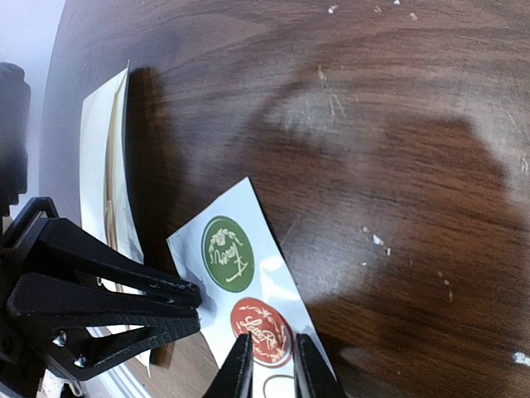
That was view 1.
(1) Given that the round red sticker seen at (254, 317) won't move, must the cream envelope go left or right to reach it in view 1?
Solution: right
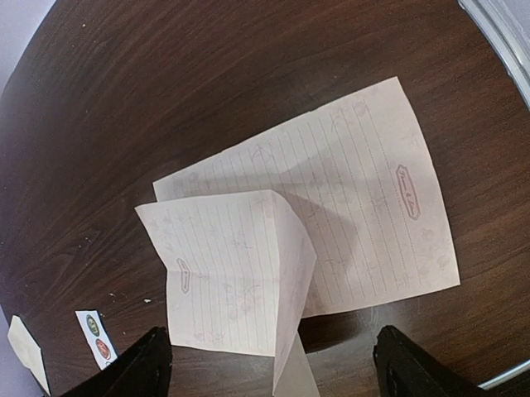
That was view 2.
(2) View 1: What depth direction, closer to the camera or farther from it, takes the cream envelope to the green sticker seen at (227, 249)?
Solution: closer
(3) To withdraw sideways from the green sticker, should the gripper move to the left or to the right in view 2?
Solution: right
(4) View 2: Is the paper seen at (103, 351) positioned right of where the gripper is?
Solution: no
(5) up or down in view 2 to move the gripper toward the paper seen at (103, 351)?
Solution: down
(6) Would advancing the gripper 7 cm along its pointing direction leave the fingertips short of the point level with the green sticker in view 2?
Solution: yes
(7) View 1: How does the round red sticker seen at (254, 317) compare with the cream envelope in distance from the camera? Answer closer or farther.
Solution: closer
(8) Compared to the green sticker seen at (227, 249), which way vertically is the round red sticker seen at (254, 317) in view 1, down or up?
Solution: down
